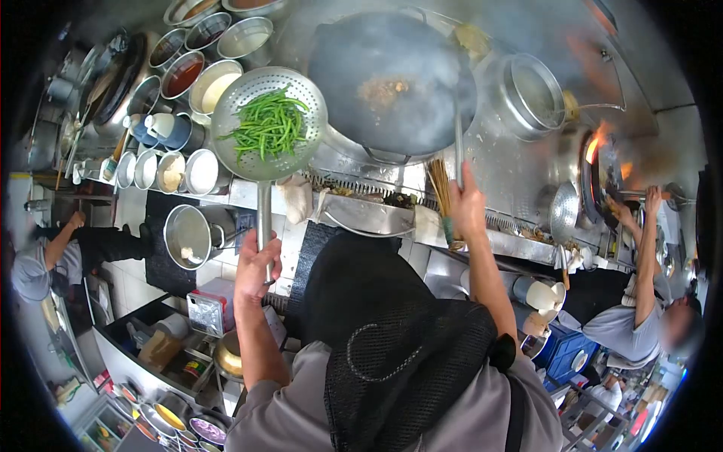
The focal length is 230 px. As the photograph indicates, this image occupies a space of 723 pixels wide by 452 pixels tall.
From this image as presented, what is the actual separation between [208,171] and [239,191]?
0.355 feet

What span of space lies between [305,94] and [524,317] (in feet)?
2.941

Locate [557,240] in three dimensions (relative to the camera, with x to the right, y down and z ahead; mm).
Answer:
(889, 75, 770)

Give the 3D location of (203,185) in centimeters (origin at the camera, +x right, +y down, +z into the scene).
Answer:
(-40.8, -10.2, 49.5)

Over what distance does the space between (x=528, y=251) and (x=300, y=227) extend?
1.249 m

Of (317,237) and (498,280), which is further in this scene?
(317,237)

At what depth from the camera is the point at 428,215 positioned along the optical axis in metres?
0.640

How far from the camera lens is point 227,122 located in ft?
1.263

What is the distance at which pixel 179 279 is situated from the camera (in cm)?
130.9

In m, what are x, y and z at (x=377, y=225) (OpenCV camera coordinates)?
(0.046, 0.003, 0.634)

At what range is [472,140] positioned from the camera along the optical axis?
711 mm

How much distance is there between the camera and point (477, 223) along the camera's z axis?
40.5 centimetres

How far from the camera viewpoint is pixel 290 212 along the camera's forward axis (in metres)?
0.573

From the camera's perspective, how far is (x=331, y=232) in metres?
1.395

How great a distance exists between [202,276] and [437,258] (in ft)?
5.114

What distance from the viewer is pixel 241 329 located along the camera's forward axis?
0.340 metres

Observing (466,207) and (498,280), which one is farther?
(466,207)

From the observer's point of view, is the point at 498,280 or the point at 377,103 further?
the point at 377,103

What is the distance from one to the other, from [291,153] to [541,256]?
3.196 ft

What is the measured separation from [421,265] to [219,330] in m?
1.267

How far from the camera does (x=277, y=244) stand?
395 mm

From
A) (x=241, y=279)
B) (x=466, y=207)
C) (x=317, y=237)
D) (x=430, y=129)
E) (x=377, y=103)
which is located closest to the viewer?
(x=241, y=279)

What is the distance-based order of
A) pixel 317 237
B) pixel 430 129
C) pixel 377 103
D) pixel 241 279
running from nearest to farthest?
pixel 241 279 → pixel 430 129 → pixel 377 103 → pixel 317 237
